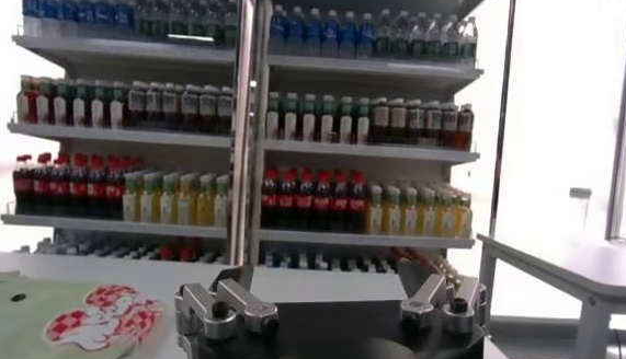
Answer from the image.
Tell me how far into the scene the spot at pixel (98, 100) sits, measured from the camera. Give it in m. Answer in JSON. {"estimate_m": 1.45}
what depth is the spot at pixel (198, 10) at
Give it in m. Answer in JSON. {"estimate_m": 1.47}
Can you measure the spot at pixel (198, 10) to the spot at pixel (98, 100) (m)? Answer in JSON. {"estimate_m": 0.53}
From the camera's point of view, how much farther is the spot at pixel (595, 152) than the spot at pixel (159, 96) (m)? Answer in JSON. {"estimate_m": 0.57}
Is the spot at pixel (487, 107) nearer than 0.83m to the camera or not? Answer in JSON. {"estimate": false}
Along the viewing direction, how far away is the spot at pixel (391, 143) (m)? Answer in JSON. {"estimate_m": 1.50}
Give an estimate of the distance between the spot at pixel (595, 152) and the spot at pixel (391, 143). Give it in m. Answer in JSON. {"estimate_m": 1.38}
Checking: how far is the spot at pixel (560, 172) from my camera right now (m)? Answer in JSON. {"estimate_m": 2.03}
